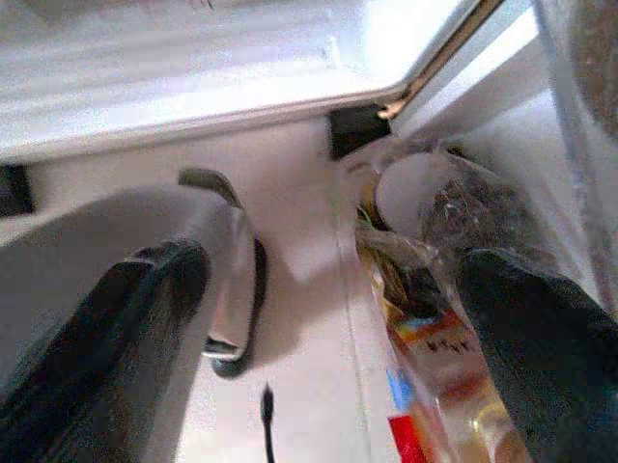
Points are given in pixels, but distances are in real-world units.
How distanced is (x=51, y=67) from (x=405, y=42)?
0.38 meters

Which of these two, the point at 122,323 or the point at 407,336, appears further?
the point at 407,336

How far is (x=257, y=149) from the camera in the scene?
0.55m

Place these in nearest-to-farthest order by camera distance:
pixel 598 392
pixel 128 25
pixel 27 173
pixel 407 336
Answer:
pixel 598 392 < pixel 407 336 < pixel 128 25 < pixel 27 173

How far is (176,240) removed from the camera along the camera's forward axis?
0.10 meters

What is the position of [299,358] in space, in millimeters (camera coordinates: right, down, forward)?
(-11, 195, 580)

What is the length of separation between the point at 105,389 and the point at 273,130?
1.680ft

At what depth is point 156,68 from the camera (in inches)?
17.10

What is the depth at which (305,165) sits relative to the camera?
1.841 ft

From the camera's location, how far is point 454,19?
0.28 metres

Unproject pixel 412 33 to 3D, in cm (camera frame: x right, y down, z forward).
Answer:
(9.9, -18.3, 36.9)

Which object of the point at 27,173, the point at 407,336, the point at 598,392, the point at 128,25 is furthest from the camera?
the point at 27,173

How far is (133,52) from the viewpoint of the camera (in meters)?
0.43

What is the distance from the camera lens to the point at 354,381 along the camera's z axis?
0.58 metres

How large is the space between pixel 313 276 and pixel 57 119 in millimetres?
379

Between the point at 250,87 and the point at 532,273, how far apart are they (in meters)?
0.43

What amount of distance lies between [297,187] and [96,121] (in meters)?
0.27

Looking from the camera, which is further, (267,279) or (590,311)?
(267,279)

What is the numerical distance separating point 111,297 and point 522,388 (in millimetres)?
81

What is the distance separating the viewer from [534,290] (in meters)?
0.07

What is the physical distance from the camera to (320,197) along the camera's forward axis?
1.878ft

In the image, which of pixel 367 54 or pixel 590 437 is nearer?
pixel 590 437

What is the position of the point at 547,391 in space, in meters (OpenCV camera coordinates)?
(0.044, 0.030, 0.071)
